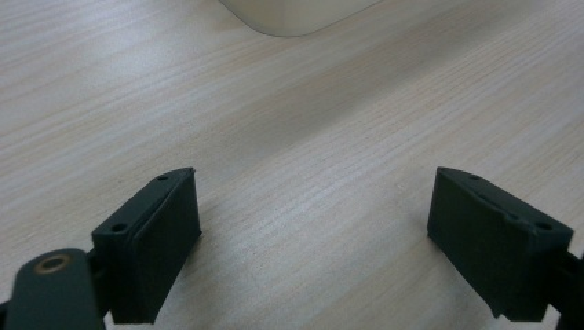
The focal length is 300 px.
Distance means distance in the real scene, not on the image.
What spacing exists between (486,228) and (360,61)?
104 millimetres

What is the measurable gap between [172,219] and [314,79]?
9.5 cm

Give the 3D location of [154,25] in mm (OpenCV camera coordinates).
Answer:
(-73, -74, 158)

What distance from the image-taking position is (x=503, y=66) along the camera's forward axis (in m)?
0.150

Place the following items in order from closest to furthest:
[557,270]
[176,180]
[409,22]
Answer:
[557,270] < [176,180] < [409,22]

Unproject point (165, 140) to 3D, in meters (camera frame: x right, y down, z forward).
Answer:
(-0.052, -0.010, 0.123)

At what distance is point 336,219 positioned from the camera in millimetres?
109

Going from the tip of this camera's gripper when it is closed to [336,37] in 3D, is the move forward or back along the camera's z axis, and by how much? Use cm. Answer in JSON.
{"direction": "forward", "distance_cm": 4.4}

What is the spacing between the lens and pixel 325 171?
11.9 cm

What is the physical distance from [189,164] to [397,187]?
0.083 m

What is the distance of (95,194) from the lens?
11.1cm

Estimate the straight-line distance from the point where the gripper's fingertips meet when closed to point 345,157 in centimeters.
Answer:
1.8

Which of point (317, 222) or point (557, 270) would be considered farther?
point (317, 222)

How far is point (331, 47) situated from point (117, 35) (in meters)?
0.110

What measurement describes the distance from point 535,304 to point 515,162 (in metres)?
0.079

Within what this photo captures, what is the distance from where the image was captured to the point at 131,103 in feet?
0.434

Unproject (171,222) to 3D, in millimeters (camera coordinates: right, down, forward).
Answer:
(-31, 14, 75)

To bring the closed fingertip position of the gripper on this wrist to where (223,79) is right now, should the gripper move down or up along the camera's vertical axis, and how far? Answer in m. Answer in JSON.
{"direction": "up", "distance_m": 0.048}

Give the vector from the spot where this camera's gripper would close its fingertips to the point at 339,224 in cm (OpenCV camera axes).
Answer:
(0.8, 1.4, -0.5)

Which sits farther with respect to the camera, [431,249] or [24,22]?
[24,22]

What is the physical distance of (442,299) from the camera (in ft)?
0.320

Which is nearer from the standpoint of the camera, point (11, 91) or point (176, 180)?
point (176, 180)

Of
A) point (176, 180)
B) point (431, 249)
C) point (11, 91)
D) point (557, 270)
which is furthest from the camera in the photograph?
point (11, 91)

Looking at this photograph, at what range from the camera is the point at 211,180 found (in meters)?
0.116

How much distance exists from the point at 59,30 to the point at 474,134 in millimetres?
209

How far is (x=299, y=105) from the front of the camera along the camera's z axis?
13.4cm

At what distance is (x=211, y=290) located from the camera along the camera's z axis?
99mm
